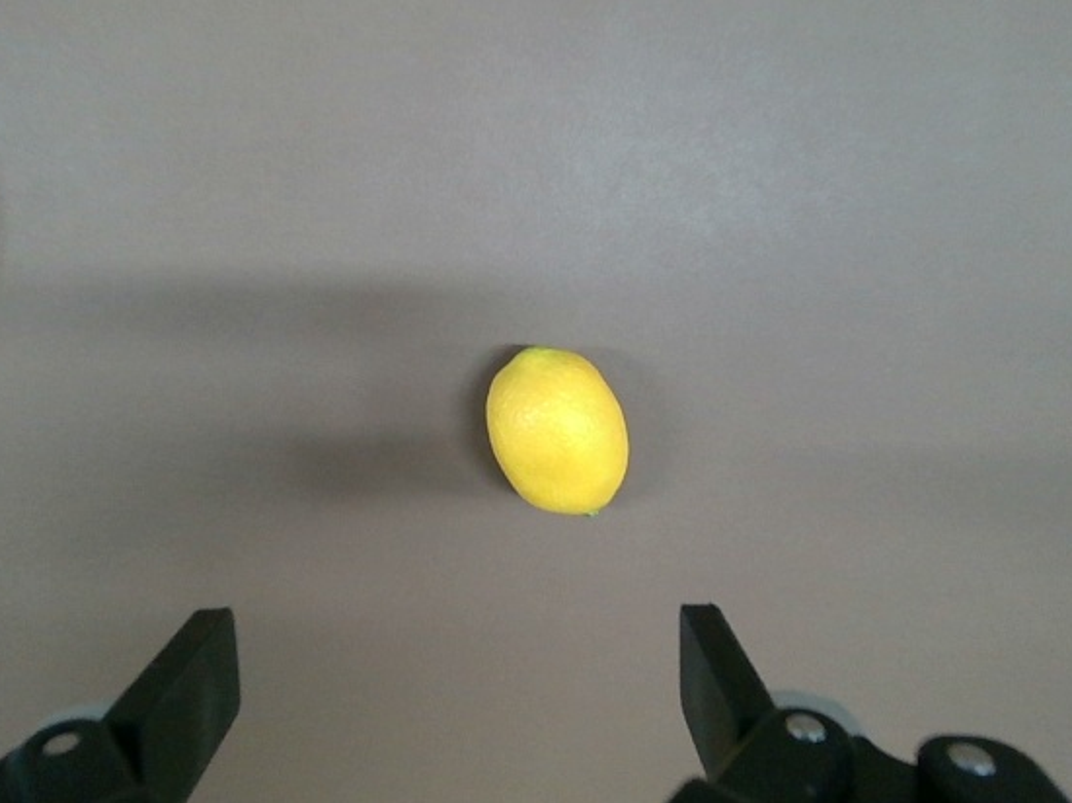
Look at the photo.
estimated width of the lemon (centimeters) = 6.6
the lemon z distance from camera (centimeters) = 33.5
